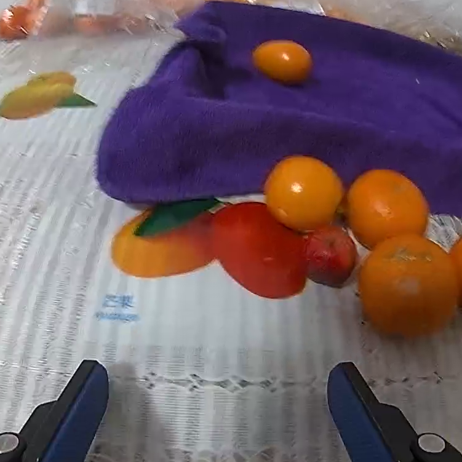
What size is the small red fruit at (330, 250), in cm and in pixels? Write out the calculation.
Actual size ~ 2.5 cm
Edge pixels: (330, 225), (330, 285)
Size in the image = 285 - 225 = 60 px
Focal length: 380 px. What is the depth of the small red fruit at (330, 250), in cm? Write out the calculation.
Depth = focal length * actual size / size in the image = 380 * 2.5 / 60 = 15.8 cm
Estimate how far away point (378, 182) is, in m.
0.152
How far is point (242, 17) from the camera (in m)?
0.275
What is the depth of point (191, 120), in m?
0.153
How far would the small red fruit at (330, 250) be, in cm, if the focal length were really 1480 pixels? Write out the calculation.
Depth = focal length * actual size / size in the image = 1480 * 2.5 / 60 = 61.7 cm
